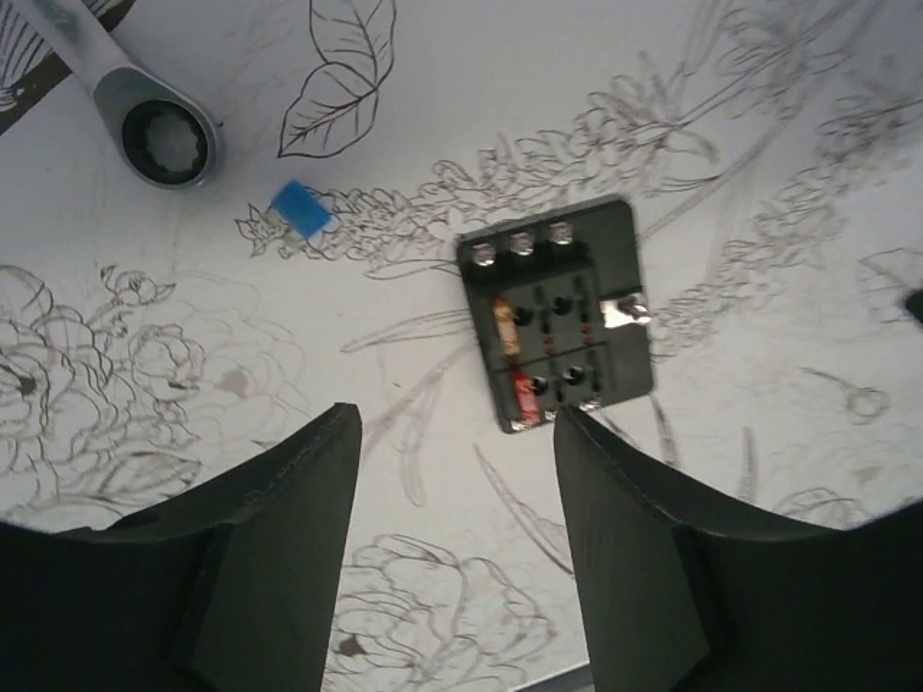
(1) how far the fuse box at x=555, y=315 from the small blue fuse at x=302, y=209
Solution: approx 10.0 centimetres
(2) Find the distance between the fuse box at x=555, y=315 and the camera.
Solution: Estimated at 21.1 centimetres.
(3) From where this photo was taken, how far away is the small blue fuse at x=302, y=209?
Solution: Maybe 20.3 centimetres.
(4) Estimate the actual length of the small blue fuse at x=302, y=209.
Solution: Roughly 2.0 centimetres.
